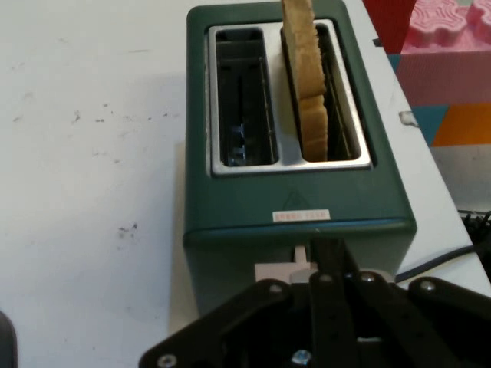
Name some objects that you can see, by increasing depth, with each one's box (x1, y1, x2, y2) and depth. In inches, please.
- bread slice: [282, 0, 328, 162], 10.1 in
- black plastic object: [0, 311, 17, 368], 14.4 in
- black plastic object: [216, 29, 278, 166], 15.9 in
- pink silicone mold: [406, 0, 467, 48], 37.7 in

